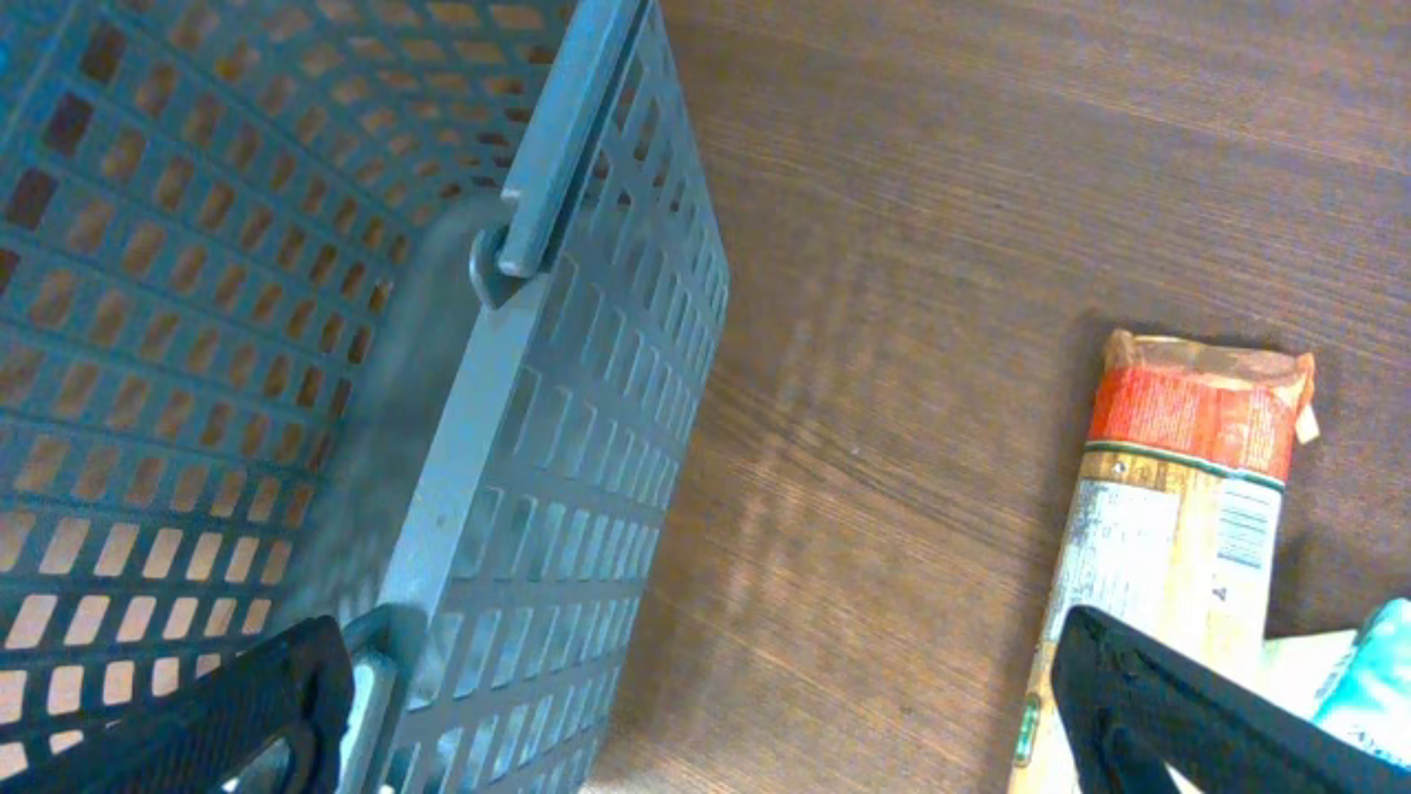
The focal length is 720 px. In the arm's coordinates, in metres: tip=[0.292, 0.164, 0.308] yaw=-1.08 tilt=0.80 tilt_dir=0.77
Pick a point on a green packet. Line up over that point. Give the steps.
Green packet: at (1363, 713)
Going straight down, the gripper lands at: (867, 631)
Gap right in the picture ≈ 0.202 m
Gap up in the picture ≈ -0.031 m
Picture right, in the arm's axes = (cos(yaw), sin(yaw)) = (cos(-1.08), sin(-1.08)) = (0.471, -0.882)
Picture up, in the arm's axes = (-sin(yaw), cos(yaw)) = (0.882, 0.471)
Move = gap right × picture right + gap up × picture up = 0.202 × (0.471, -0.882) + (-0.031) × (0.882, 0.471) = (0.068, -0.193) m
Target = tip + move = (0.292, 0.164) + (0.068, -0.193) = (0.360, -0.029) m
Length of the move = √(0.068² + (-0.193)²) = 0.205 m
Lined up to begin with (within 0.02 m)? 0.205 ≥ 0.02, so no
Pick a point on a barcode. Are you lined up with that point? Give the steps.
Barcode: at (1251, 499)
Going straight down, the gripper lands at: (867, 631)
Gap right in the picture ≈ 0.181 m
Gap up in the picture ≈ 0.059 m
Picture right, in the arm's axes = (cos(yaw), sin(yaw)) = (cos(-1.08), sin(-1.08)) = (0.471, -0.882)
Picture up, in the arm's axes = (-sin(yaw), cos(yaw)) = (0.882, 0.471)
Move = gap right × picture right + gap up × picture up = 0.181 × (0.471, -0.882) + 0.059 × (0.882, 0.471) = (0.137, -0.132) m
Target = tip + move = (0.292, 0.164) + (0.137, -0.132) = (0.429, 0.032) m
Length of the move = √(0.137² + (-0.132)²) = 0.190 m
Lined up (within 0.02 m)? 0.190 ≥ 0.02, so no
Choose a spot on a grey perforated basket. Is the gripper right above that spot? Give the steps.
Grey perforated basket: at (311, 440)
Going straight down, the gripper lands at: (867, 631)
Gap right in the picture ≈ -0.333 m
Gap up in the picture ≈ 0.112 m
Picture right, in the arm's axes = (cos(yaw), sin(yaw)) = (cos(-1.08), sin(-1.08)) = (0.471, -0.882)
Picture up, in the arm's axes = (-sin(yaw), cos(yaw)) = (0.882, 0.471)
Move = gap right × picture right + gap up × picture up = -0.333 × (0.471, -0.882) + 0.112 × (0.882, 0.471) = (-0.058, 0.346) m
Target = tip + move = (0.292, 0.164) + (-0.058, 0.346) = (0.234, 0.510) m
Length of the move = √((-0.058)² + 0.346²) = 0.351 m
Lined up (within 0.02 m)? 0.351 ≥ 0.02, so no
